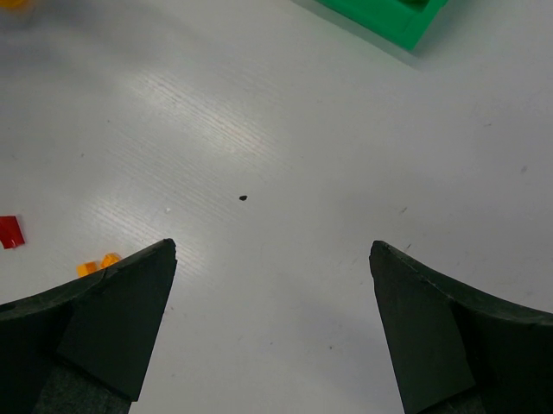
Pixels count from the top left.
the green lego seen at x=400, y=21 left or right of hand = right
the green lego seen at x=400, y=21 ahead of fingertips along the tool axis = 23 cm
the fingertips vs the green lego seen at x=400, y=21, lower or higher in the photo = lower
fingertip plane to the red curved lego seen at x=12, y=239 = 11 cm
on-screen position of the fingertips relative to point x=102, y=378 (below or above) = above
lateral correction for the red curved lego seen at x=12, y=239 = left 28 cm
